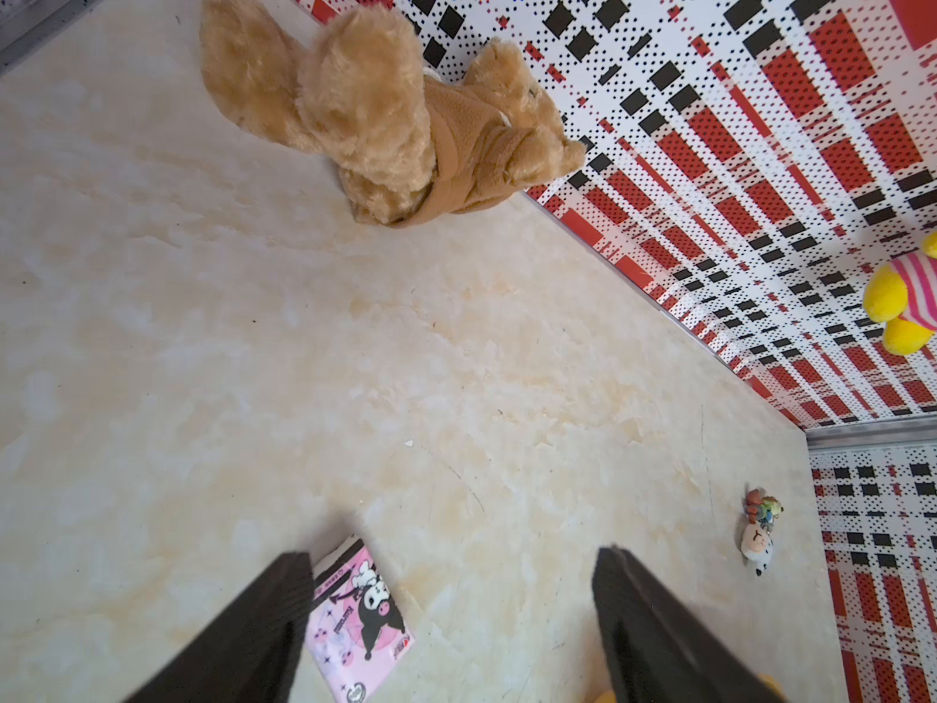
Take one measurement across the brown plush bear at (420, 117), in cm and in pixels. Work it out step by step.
Physical span ≈ 28.2 cm
Opposite edges: (219, 107), (561, 124)
Span in pixels = sqrt((561 - 219)^2 + (124 - 107)^2) = 342 px
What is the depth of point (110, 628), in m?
0.200
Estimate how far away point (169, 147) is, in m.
0.279
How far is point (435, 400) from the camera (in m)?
0.339
